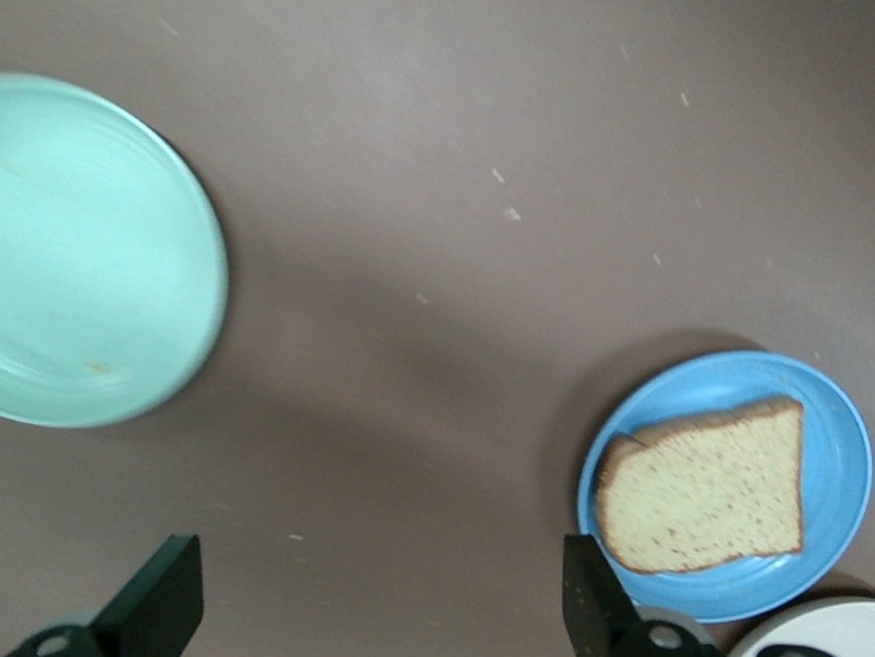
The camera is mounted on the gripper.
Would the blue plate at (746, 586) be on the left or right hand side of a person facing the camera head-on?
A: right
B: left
B
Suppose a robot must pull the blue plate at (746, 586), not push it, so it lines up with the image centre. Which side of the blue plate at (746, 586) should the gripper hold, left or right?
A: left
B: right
A
